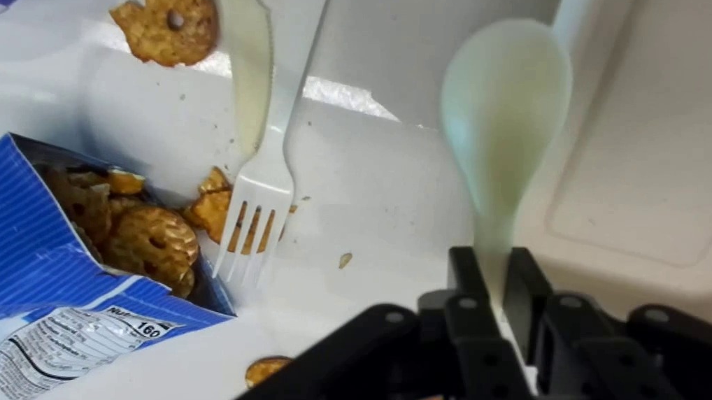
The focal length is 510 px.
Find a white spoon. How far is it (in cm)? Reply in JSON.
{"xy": [506, 99], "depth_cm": 15.4}
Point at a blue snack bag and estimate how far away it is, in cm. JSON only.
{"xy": [48, 260], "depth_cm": 20.0}
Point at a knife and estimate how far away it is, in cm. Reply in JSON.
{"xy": [248, 72], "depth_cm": 21.4}
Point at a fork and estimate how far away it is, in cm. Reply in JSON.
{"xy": [268, 169], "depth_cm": 23.2}
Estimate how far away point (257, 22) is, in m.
0.205
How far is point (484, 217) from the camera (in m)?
0.169
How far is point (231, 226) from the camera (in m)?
0.239
